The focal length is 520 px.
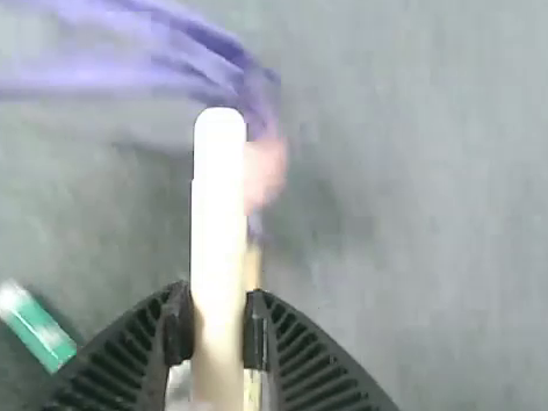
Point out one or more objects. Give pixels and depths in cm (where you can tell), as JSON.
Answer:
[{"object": "pouch", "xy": [103, 1]}, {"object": "cream-coloured cylindrical pen", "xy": [217, 203], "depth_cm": 13.1}, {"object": "glue stick", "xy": [34, 325], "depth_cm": 28.4}]

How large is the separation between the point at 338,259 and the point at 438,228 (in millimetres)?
72

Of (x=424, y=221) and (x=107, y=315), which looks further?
(x=424, y=221)

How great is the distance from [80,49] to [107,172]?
0.340ft

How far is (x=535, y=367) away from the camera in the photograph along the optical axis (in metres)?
0.319

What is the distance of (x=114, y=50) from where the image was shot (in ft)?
1.263

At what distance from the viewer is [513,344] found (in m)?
0.324

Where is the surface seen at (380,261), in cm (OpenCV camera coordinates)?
(6.8, 3.6, 33.8)

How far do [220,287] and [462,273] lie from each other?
0.249 meters

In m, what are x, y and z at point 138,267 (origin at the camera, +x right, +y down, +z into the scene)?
(-0.084, 0.038, 0.321)

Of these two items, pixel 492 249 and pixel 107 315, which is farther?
pixel 492 249

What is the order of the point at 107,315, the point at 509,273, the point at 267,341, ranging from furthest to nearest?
1. the point at 509,273
2. the point at 107,315
3. the point at 267,341

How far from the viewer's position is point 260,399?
0.292m

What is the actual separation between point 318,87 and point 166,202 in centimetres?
14.2

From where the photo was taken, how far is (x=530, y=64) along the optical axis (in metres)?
0.417

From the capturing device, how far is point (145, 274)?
1.047ft

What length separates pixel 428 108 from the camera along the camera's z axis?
1.283 feet

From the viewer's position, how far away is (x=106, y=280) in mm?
315
